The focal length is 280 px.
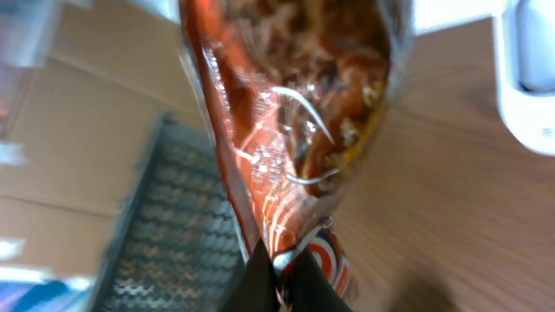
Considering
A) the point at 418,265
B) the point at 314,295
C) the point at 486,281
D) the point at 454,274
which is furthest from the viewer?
the point at 418,265

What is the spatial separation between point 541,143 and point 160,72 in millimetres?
829

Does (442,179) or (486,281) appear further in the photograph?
(442,179)

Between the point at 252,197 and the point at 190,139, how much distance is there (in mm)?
440

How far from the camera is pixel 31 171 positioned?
0.72 meters

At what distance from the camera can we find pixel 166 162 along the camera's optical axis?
46.2 cm

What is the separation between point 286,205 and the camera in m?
0.07

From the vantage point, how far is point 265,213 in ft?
0.24

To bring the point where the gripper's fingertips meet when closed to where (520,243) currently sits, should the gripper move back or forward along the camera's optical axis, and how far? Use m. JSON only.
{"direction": "forward", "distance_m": 0.137}

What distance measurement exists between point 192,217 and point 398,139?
0.37 meters

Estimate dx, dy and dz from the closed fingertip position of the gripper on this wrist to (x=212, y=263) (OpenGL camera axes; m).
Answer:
(-0.123, -0.177, -0.454)

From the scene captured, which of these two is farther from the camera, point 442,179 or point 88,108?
point 88,108

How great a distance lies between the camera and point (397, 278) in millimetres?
313

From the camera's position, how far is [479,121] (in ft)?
0.96

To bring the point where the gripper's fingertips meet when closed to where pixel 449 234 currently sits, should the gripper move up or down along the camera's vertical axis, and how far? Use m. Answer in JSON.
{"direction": "down", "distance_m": 0.045}

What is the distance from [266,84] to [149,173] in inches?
17.05

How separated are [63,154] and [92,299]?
45.7 centimetres

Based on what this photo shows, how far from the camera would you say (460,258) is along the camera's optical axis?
0.27 meters

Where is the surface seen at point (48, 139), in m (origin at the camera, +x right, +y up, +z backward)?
(-0.589, 0.041, -0.727)

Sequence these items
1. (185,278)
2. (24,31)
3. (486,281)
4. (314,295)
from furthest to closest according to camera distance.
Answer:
(24,31)
(185,278)
(486,281)
(314,295)

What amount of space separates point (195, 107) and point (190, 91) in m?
0.05

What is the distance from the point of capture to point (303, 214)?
70 millimetres

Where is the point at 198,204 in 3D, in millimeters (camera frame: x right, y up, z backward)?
(-138, -89, -507)

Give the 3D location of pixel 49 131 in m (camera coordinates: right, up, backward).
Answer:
(-0.585, 0.061, -0.725)

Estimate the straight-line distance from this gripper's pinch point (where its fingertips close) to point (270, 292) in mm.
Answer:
31

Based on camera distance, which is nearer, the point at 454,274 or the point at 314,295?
the point at 314,295

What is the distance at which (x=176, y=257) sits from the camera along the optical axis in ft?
1.68
